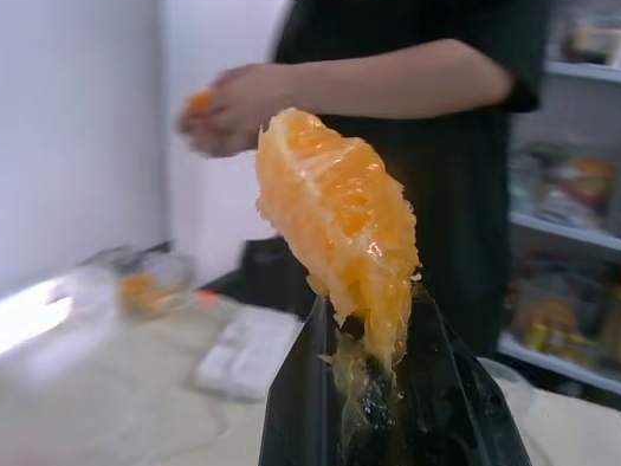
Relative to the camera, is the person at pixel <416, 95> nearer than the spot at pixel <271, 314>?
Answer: Yes
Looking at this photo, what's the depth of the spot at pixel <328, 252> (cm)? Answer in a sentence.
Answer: The depth is 7.9 cm.
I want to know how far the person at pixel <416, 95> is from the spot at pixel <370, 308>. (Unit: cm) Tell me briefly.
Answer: Just about 47.7 cm.
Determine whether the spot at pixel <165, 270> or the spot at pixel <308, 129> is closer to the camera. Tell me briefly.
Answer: the spot at pixel <308, 129>
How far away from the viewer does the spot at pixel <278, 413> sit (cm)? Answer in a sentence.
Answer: I'd estimate 6.5 cm.
